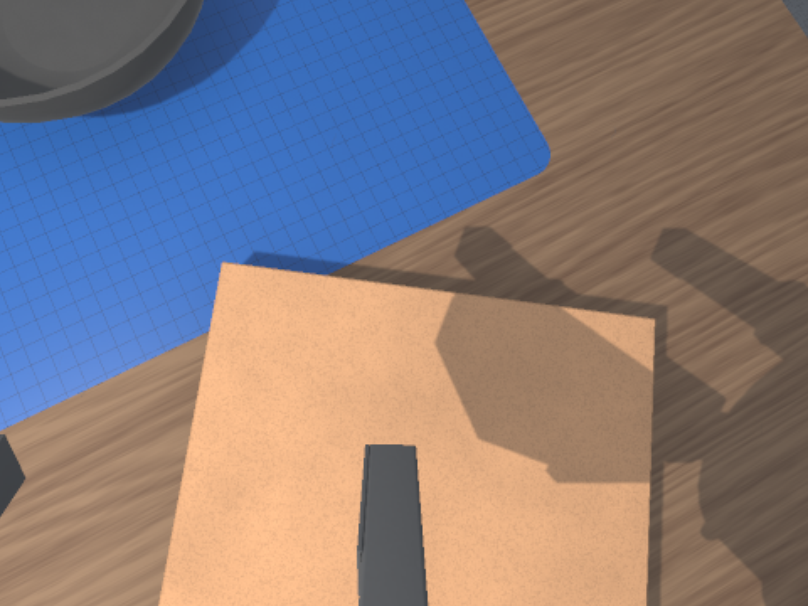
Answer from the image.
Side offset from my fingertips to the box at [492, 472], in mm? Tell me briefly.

70 millimetres right, roughly.

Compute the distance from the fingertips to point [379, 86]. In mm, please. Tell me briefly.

Close to 245 millimetres.

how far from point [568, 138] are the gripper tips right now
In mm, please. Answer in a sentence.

I'd put it at 262 millimetres.

